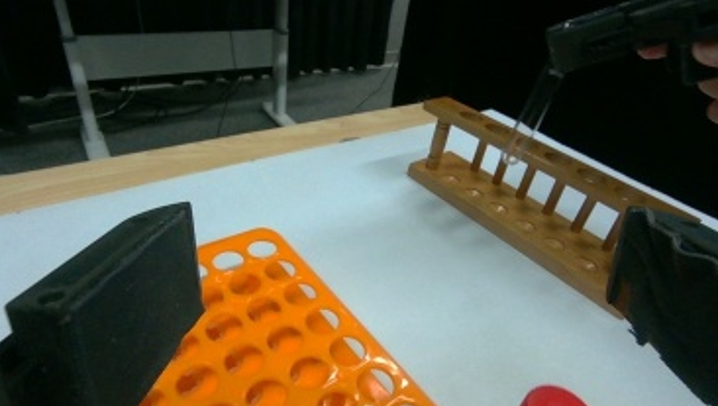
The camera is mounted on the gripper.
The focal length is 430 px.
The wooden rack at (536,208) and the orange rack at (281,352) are 29.9 centimeters apart.
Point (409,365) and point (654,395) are 16.1 centimeters apart.
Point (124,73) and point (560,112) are 146.5 centimeters apart.
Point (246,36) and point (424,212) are 156.6 centimeters apart.
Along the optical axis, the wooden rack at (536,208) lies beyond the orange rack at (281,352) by 20.0 centimeters.
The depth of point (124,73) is 155.2 centimeters.
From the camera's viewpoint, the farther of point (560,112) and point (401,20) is point (401,20).
